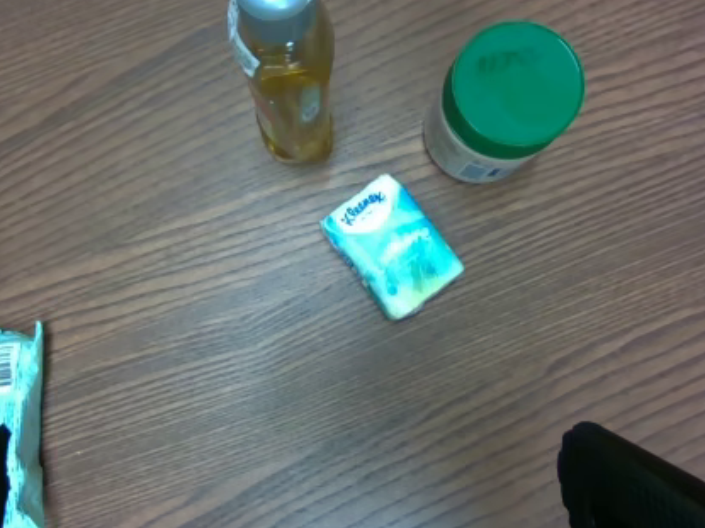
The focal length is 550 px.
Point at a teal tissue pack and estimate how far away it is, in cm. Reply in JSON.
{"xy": [383, 235], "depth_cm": 32.1}
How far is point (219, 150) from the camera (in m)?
0.361
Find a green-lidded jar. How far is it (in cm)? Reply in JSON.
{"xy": [508, 104], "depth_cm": 26.9}
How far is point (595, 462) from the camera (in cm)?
8.5
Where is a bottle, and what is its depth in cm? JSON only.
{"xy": [277, 17], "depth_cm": 20.3}
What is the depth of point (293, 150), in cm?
32.7
